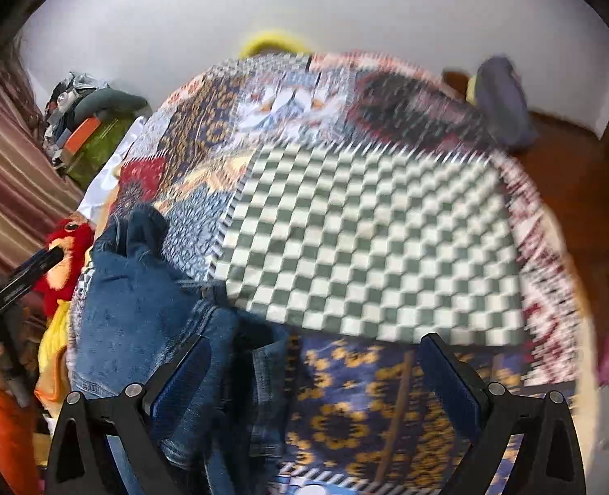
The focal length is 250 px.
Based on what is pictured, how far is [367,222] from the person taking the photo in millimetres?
223

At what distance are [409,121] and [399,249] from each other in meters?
0.189

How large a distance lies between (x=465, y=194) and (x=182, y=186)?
345 millimetres

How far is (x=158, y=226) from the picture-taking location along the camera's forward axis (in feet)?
0.828

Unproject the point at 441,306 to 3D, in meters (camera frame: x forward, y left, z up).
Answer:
(0.174, -0.109, -0.046)

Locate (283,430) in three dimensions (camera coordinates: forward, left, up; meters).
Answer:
(0.163, 0.018, -0.146)

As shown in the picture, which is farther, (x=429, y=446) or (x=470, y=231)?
(x=470, y=231)

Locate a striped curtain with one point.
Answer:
[13, 171]

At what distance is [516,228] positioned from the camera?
176 millimetres

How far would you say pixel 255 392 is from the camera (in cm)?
15.2

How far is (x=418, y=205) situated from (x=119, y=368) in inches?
10.53

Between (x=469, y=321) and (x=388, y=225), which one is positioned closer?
(x=469, y=321)

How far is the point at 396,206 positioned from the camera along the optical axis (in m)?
0.221

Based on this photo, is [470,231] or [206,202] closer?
[470,231]

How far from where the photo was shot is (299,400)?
174 millimetres

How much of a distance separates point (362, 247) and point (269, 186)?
0.111 metres

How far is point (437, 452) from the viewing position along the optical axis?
12.0cm

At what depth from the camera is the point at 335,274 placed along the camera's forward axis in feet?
0.690
